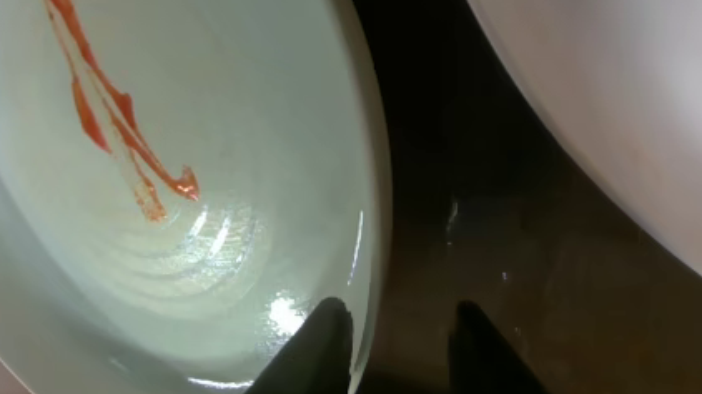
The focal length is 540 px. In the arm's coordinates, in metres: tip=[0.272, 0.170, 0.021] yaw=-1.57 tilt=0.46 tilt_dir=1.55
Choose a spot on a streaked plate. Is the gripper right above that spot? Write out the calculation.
Streaked plate: at (118, 115)
Where the gripper would land: (455, 238)
Gap right in the image: about -0.091 m
Gap up in the image: about 0.015 m
Image right, in the arm's axes = (cos(yaw), sin(yaw)) = (cos(-1.57), sin(-1.57)) = (0.001, -1.000)
Image up, in the arm's axes = (-sin(yaw), cos(yaw)) = (1.000, 0.001)
Move = gap right * image right + gap up * image up = -0.091 * (0.001, -1.000) + 0.015 * (1.000, 0.001) = (0.015, 0.091) m
New position = tip + move = (0.272, 0.170) + (0.015, 0.091) = (0.287, 0.261) m
Distance to move = sqrt(0.015^2 + 0.091^2) = 0.092 m
Lined up (within 0.02 m)? 0.092 >= 0.02, so no
